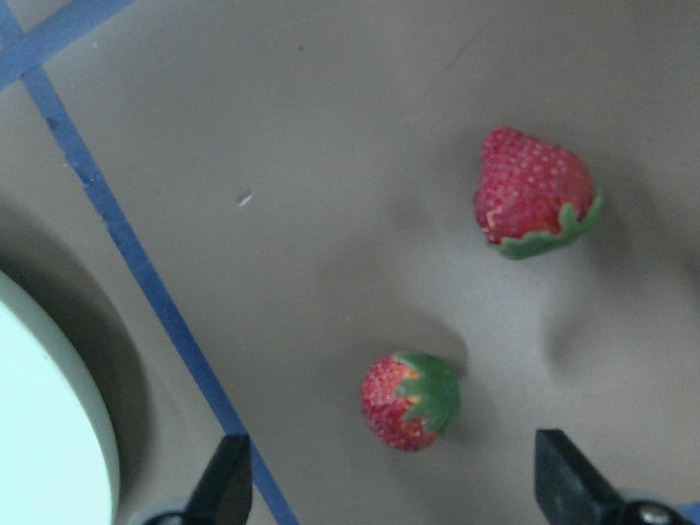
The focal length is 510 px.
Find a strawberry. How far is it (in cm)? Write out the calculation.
Location: (536, 199)
Edge pixels: (511, 258), (553, 144)
Apparent span = √((553 − 511)² + (258 − 144)²) = 121 px
Actual span ≈ 3.1 cm
Depth = focal length × actual span / apparent span = 510 × 3.1 / 121 = 13.1 cm
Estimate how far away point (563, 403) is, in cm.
17.3
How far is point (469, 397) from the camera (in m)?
0.180
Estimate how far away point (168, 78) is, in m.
0.161
